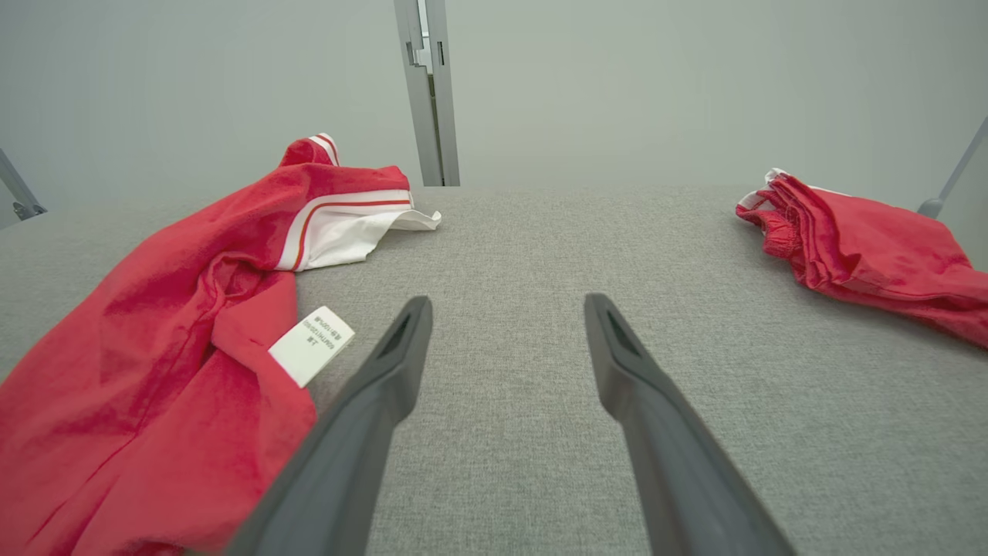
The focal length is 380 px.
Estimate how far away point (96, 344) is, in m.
0.211
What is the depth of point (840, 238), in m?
0.246
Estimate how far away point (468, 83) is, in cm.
66.2
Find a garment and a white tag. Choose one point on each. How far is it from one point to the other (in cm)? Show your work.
Garment: at (159, 418), depth ≈ 18.9 cm
White tag: at (310, 344), depth ≈ 17.4 cm
Offset across the image ≈ 9.7 cm
Depth offset = 18.9 - 17.4 = 1.5 cm
Total distance = √(offset across the image² + depth offset²) = √(9.7² + 1.5²) = 9.8 cm
